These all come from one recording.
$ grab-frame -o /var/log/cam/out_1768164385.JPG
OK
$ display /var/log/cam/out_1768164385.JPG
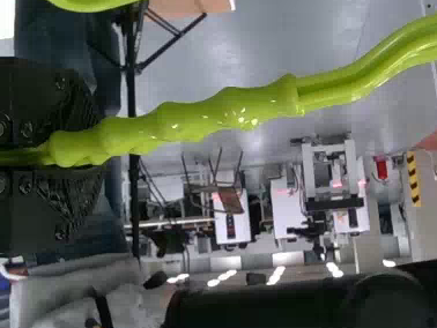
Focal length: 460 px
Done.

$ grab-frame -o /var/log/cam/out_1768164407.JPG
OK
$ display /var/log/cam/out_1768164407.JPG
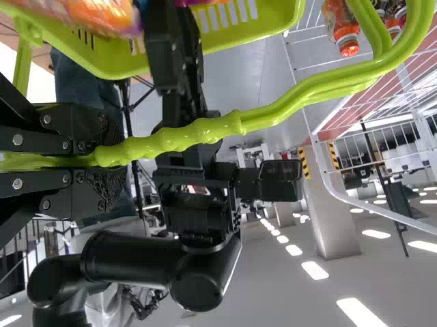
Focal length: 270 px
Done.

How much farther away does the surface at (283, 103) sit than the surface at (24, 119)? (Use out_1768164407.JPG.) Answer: approx. 4.4 cm
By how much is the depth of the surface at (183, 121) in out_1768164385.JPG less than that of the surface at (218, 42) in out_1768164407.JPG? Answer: 22.7 cm
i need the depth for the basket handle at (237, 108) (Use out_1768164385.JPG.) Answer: approx. 15.2 cm
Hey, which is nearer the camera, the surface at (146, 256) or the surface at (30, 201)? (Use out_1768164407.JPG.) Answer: the surface at (30, 201)
